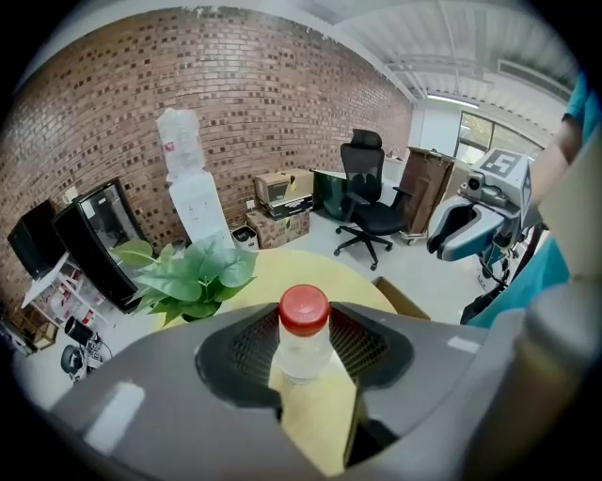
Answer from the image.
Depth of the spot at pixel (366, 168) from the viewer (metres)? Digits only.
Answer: 1.27
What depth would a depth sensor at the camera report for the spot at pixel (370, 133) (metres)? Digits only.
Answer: 1.13
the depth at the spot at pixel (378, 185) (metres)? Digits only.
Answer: 1.36
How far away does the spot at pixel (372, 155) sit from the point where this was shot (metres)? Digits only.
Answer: 1.22
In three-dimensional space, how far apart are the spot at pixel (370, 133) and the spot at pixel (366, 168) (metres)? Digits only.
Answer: 0.36
